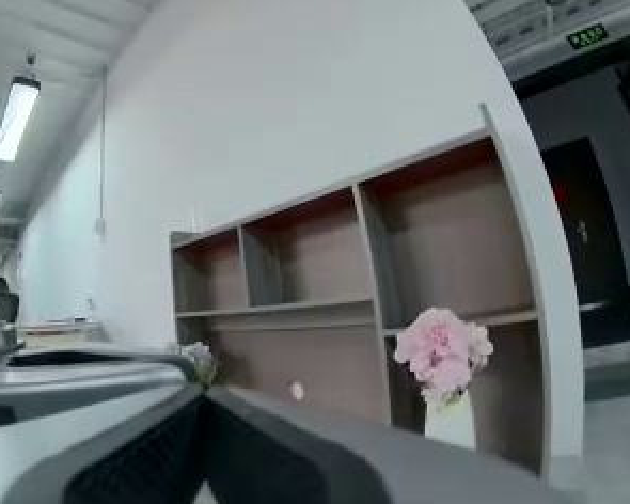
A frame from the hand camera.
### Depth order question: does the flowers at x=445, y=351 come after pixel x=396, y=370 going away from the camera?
no

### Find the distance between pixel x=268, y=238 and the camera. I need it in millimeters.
850 mm

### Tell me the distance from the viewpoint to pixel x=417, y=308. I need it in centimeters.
67.0 cm

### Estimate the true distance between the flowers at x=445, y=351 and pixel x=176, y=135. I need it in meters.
1.250 m

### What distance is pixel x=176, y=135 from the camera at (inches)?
47.7 in

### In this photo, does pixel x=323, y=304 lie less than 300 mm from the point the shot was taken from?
no

